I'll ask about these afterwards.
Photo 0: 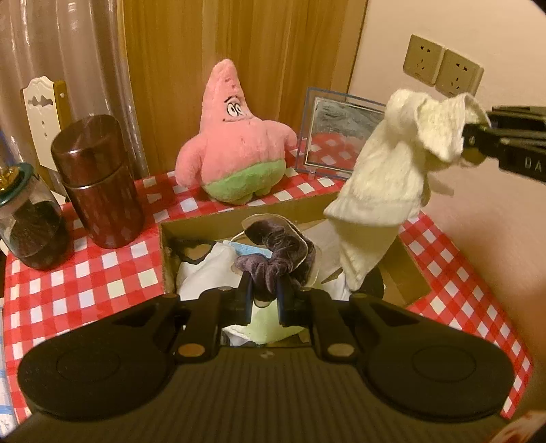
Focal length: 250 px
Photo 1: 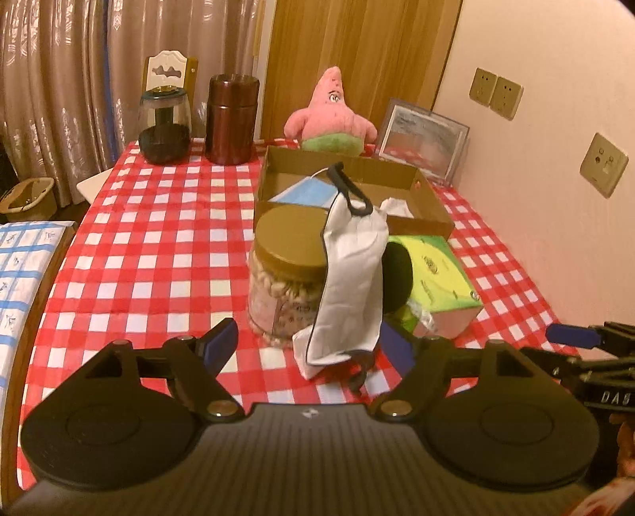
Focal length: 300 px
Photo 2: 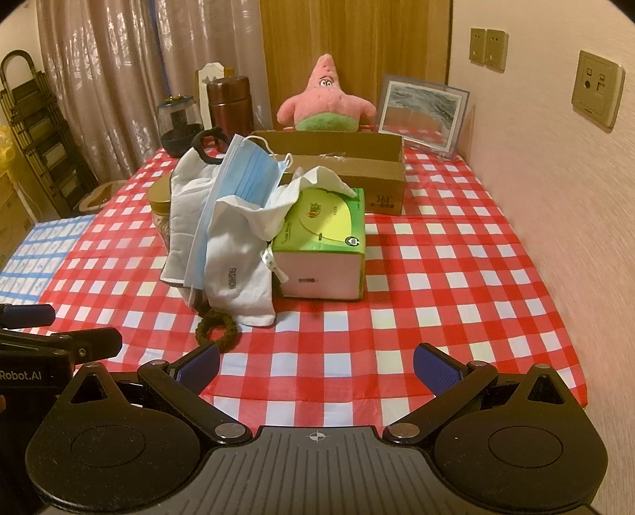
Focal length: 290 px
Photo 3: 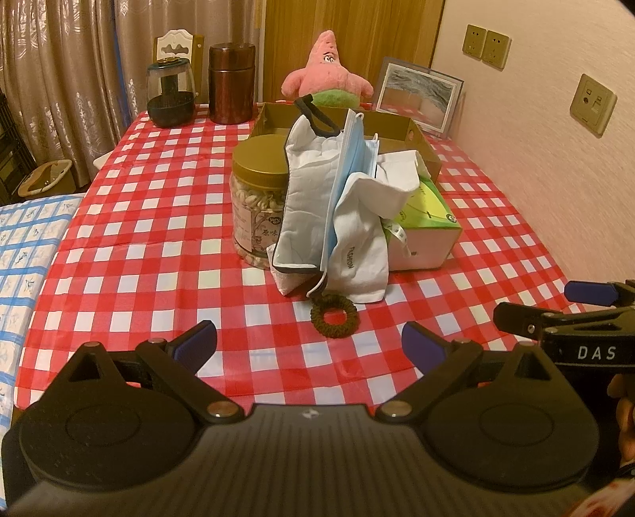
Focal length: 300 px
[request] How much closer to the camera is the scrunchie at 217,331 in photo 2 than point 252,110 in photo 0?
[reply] 175 millimeters
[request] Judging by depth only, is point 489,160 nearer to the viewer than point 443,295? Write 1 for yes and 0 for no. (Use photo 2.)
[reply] 0
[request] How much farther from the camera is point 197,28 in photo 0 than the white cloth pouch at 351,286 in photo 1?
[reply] 65 millimeters
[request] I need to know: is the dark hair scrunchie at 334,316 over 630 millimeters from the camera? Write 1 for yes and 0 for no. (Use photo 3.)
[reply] 0
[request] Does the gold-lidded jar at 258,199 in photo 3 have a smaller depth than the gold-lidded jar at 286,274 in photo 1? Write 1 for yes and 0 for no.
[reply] 0
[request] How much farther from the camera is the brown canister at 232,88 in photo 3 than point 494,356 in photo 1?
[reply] 511 millimeters
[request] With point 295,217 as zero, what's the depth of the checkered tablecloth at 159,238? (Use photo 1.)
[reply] 129 millimeters
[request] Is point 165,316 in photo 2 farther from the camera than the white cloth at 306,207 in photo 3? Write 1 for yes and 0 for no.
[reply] 1
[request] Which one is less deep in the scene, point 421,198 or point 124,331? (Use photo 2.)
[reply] Point 124,331
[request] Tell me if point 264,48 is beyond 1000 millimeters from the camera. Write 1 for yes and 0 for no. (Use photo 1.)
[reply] 0
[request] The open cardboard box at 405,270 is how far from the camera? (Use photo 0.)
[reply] 338 millimeters
